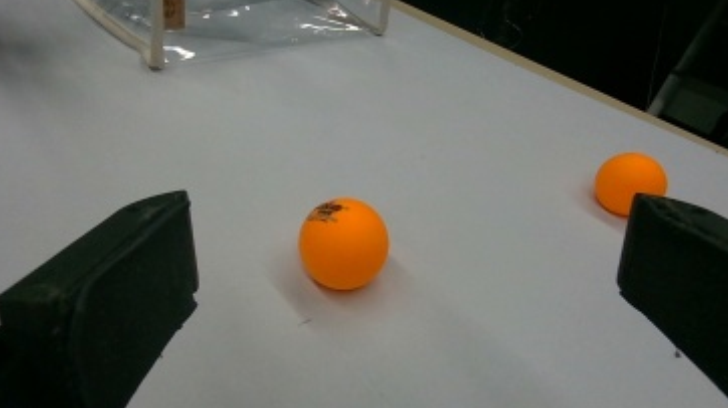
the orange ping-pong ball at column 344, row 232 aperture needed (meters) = 0.04
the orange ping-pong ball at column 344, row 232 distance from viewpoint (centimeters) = 18
